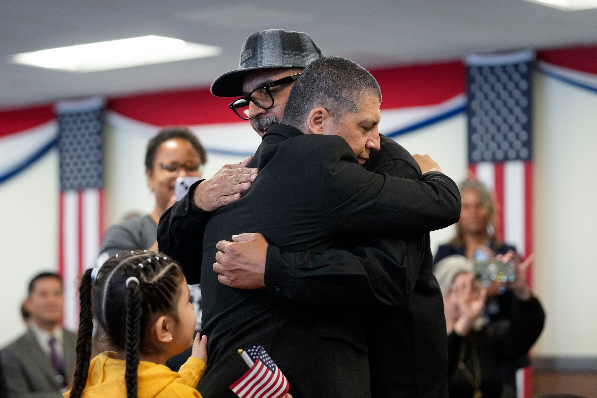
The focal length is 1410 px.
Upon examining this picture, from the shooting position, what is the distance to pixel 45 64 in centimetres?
1312

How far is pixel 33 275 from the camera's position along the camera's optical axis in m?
17.0

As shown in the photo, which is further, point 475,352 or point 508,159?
point 508,159

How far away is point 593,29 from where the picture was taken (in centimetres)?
1070

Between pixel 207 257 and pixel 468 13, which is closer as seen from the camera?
pixel 207 257

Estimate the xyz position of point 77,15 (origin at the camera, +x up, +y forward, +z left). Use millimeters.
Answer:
(1290, 9953, 1552)

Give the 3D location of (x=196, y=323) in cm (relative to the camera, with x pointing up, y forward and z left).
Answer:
(-33, 380, 27)

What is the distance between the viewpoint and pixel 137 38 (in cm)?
1141

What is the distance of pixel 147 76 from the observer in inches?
559

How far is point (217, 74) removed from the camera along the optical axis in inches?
555

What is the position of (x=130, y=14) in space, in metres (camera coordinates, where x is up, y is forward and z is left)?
(1.30, 9.99, 1.19)

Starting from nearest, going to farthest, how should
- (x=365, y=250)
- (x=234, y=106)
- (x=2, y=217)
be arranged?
(x=365, y=250), (x=234, y=106), (x=2, y=217)

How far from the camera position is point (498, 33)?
428 inches

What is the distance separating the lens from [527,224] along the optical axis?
38.7 feet

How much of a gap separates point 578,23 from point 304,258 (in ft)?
25.8

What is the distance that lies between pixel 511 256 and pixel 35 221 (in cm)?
1144

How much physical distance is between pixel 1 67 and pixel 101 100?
2.99m

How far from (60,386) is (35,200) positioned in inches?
342

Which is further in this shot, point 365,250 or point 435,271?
point 435,271

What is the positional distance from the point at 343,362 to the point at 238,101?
124 cm

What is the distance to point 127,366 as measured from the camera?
9.98ft

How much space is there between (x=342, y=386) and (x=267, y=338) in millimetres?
182

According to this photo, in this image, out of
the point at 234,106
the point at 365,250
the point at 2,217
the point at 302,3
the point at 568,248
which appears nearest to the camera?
the point at 365,250
